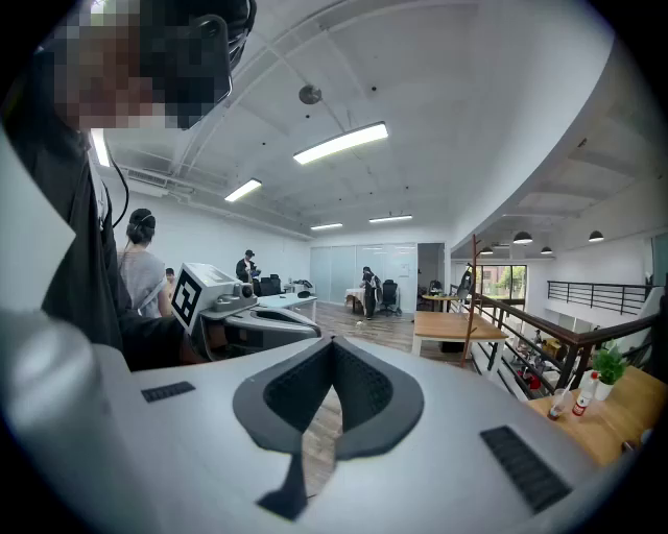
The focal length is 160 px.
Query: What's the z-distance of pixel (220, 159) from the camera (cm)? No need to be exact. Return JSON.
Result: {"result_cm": 258}
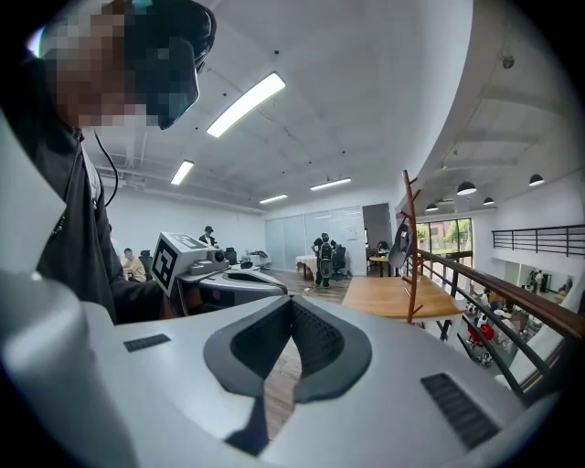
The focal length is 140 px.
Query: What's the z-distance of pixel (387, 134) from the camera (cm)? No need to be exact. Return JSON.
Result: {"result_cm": 263}
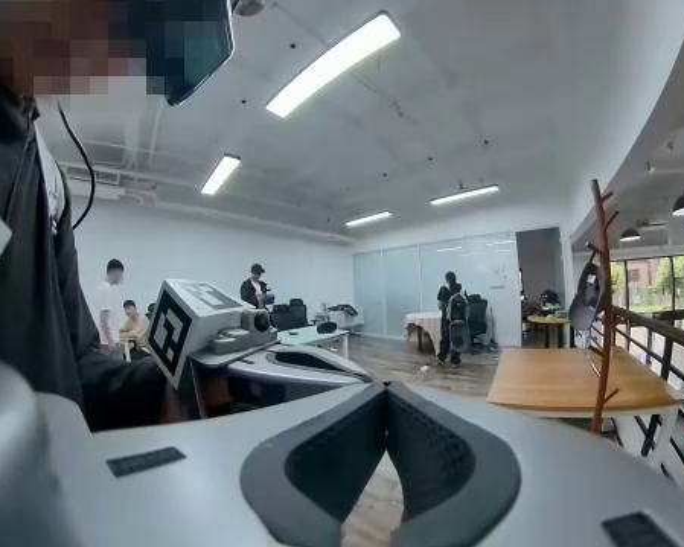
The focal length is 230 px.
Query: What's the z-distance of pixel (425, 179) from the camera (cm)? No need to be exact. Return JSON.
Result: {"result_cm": 448}
